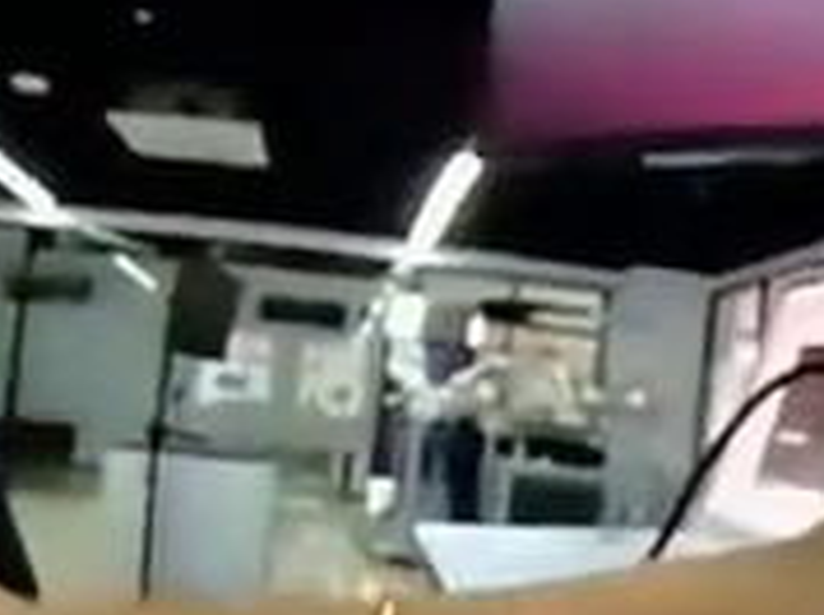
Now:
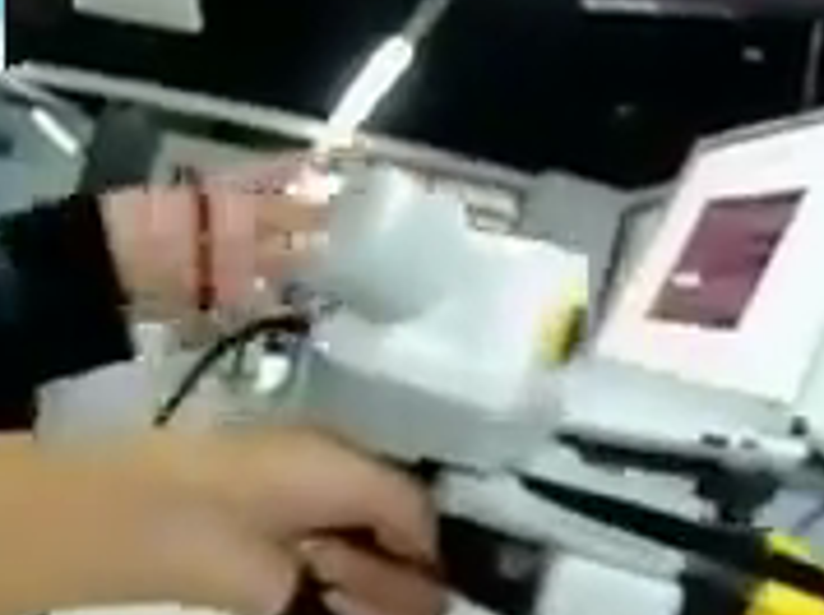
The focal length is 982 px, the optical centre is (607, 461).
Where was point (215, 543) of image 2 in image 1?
moved
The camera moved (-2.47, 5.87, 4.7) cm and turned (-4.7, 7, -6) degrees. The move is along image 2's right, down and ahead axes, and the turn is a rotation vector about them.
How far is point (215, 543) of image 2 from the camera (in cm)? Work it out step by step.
Same point in image 1: it moved, so can't triangulate
Depth by eye ≈ 25.0 cm
